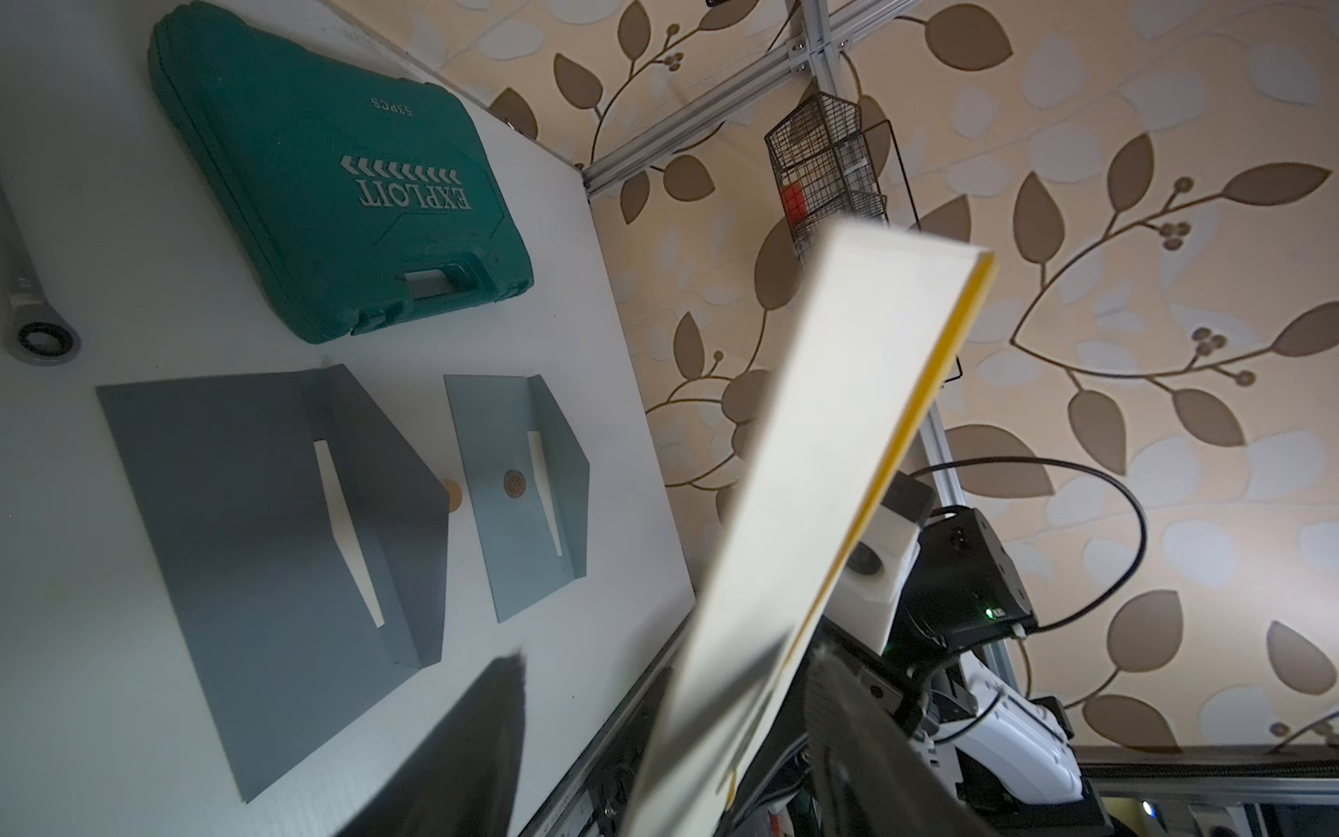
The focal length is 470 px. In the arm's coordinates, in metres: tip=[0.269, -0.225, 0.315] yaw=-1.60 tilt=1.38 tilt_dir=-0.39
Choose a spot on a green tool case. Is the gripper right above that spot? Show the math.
Green tool case: at (341, 158)
Where the gripper would land: (668, 681)
Gap right in the picture ≈ -0.079 m
Gap up in the picture ≈ 0.328 m
Picture right, in the arm's axes = (cos(yaw), sin(yaw)) = (cos(-1.60), sin(-1.60)) = (-0.029, -1.000)
Picture up, in the arm's axes = (-sin(yaw), cos(yaw)) = (1.000, -0.029)
Move = gap right × picture right + gap up × picture up = -0.079 × (-0.029, -1.000) + 0.328 × (1.000, -0.029) = (0.330, 0.069) m
Goal = tip + move = (0.269, -0.225) + (0.330, 0.069) = (0.599, -0.156) m
Length of the move = √(0.330² + 0.069²) = 0.337 m
Lined up (within 0.02 m)? 0.337 ≥ 0.02, so no
